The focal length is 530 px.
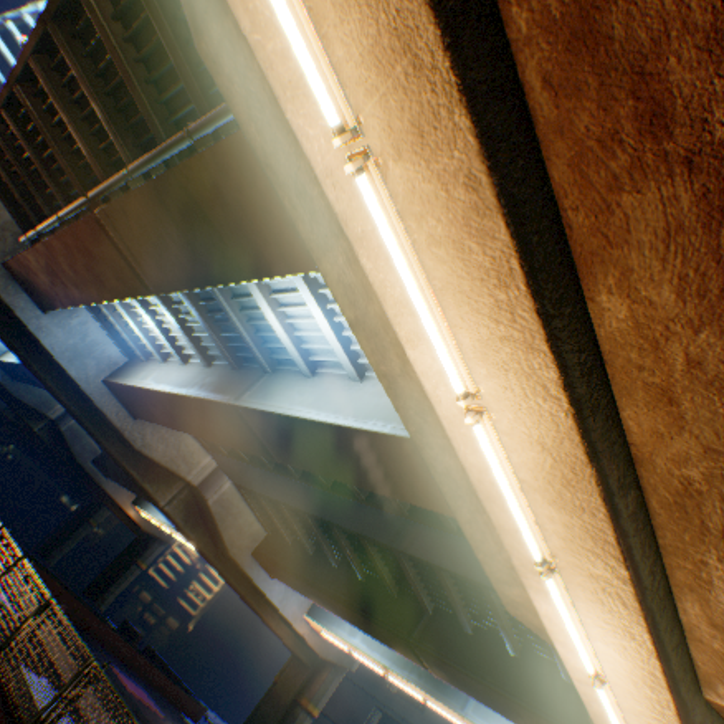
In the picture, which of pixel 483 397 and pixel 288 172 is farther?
pixel 288 172

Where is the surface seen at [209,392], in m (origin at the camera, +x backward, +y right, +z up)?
(-14.96, -4.36, -0.88)

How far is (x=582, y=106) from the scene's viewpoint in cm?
338

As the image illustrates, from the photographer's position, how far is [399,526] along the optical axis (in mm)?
18307

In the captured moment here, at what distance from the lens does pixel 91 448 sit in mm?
45135

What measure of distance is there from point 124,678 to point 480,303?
95.6 ft

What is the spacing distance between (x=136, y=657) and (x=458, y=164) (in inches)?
1370

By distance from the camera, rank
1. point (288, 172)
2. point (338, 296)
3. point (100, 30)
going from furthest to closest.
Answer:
point (100, 30) > point (338, 296) > point (288, 172)

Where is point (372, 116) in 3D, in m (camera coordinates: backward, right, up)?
(-3.60, 0.07, 1.65)

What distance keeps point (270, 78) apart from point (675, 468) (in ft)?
15.6

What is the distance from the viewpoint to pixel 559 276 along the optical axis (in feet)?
13.1

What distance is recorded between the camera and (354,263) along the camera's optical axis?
570 centimetres

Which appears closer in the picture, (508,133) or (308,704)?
(508,133)

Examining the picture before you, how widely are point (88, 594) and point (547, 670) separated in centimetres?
4487

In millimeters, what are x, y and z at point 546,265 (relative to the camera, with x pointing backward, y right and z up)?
(-3864, 1332, 697)

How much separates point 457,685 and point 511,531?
15.4m

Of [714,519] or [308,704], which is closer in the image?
[714,519]

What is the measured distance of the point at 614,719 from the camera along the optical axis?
7512mm

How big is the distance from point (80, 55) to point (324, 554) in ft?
66.2

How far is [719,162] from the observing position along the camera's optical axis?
10.3 ft

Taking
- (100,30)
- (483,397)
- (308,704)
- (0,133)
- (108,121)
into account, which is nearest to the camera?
(483,397)

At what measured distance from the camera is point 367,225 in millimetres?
4297

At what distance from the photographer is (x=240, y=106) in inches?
205
